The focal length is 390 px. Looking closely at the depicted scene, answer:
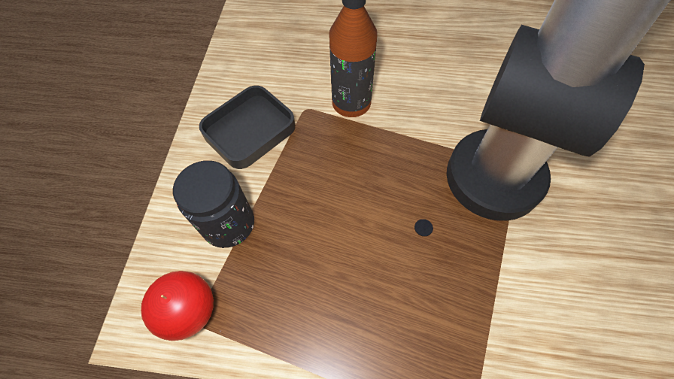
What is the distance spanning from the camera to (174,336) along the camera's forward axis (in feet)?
1.435

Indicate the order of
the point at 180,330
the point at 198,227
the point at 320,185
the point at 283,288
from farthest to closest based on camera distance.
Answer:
the point at 320,185, the point at 283,288, the point at 198,227, the point at 180,330

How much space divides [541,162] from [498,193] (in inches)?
3.06

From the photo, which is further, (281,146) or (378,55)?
(378,55)

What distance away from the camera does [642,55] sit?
2.283ft

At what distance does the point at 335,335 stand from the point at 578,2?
42.2 centimetres

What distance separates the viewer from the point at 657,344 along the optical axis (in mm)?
473

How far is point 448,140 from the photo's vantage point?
0.617 metres

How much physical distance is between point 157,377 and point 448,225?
1239 mm

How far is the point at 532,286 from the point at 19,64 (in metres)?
2.556

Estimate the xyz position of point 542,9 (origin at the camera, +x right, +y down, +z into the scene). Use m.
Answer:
(0.399, -0.350, 0.757)

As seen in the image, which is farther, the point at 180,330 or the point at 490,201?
the point at 490,201

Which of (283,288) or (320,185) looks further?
(320,185)

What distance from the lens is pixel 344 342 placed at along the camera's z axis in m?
0.478

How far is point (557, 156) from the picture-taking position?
0.600 m

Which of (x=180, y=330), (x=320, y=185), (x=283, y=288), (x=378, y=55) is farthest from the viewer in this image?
(x=378, y=55)

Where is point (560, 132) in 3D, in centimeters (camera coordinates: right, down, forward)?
(22.2, -5.6, 38.7)

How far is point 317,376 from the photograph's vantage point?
463 millimetres

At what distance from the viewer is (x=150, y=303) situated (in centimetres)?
43.4

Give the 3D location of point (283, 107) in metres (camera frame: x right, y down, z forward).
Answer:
(-0.086, -0.131, 0.625)

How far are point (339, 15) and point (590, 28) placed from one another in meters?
0.291

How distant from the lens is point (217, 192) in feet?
1.464

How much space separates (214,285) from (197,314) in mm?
73
